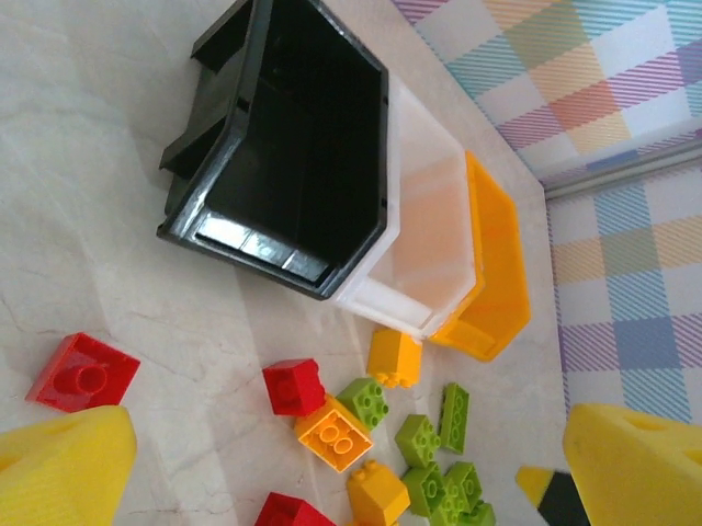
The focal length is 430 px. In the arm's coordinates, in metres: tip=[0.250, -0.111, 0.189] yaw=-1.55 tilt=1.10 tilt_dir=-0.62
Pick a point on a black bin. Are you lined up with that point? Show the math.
Black bin: at (295, 163)
Where the gripper would land if it went straight down: (67, 423)
Gap right in the image: about 0.123 m
Gap up in the image: about 0.192 m
Image right, in the arm's axes = (cos(yaw), sin(yaw)) = (cos(-1.55), sin(-1.55)) = (0.021, -1.000)
Image up, in the arm's axes = (-sin(yaw), cos(yaw)) = (1.000, 0.021)
Move = gap right * image right + gap up * image up = 0.123 * (0.021, -1.000) + 0.192 * (1.000, 0.021) = (0.195, -0.119) m
New position = tip + move = (0.250, -0.111) + (0.195, -0.119) = (0.445, -0.230) m
Length of the move = sqrt(0.195^2 + (-0.119)^2) = 0.228 m
Lined up (within 0.02 m)? 0.228 >= 0.02, so no
